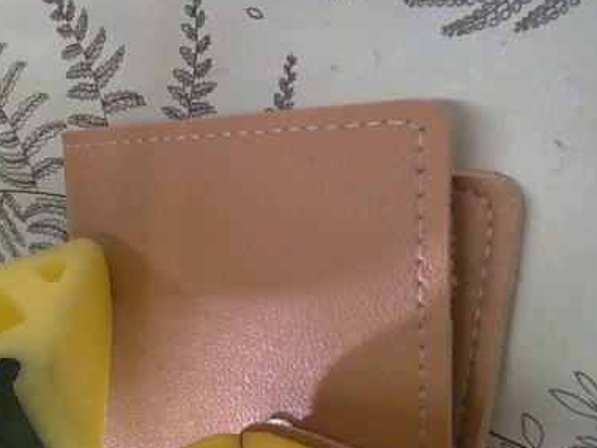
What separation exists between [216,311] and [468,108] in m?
0.053

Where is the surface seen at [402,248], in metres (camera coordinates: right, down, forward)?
(0.015, 0.004, 0.090)

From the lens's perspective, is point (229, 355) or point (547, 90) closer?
point (547, 90)

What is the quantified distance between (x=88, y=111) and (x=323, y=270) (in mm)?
62

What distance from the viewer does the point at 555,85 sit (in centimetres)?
8.3

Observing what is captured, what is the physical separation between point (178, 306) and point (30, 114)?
0.193 ft

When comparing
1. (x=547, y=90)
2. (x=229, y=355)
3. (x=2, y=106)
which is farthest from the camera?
(x=2, y=106)

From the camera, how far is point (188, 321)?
4.35 inches

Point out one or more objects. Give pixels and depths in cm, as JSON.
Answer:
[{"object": "card holder", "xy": [262, 278], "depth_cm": 10.2}]

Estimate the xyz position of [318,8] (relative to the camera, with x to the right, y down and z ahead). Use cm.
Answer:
(0.3, -3.3, 9.6)

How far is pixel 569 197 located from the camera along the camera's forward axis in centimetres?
8.4

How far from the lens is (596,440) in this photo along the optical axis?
88mm

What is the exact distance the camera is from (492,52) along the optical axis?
0.281 feet

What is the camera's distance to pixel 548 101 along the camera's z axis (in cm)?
8.4

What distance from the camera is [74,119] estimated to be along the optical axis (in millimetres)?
126

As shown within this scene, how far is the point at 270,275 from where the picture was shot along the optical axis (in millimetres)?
101

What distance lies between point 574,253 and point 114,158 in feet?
0.260

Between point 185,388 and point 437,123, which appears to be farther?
point 185,388
